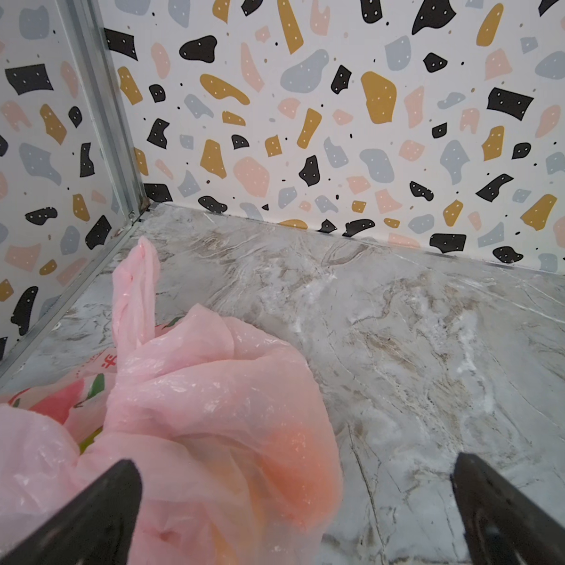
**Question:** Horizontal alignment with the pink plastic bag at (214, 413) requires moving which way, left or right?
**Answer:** left

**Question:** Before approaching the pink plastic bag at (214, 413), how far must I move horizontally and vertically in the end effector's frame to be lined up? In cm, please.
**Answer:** left by 5.0cm; down by 5.6cm

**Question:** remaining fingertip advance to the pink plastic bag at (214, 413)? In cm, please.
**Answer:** 7.6cm

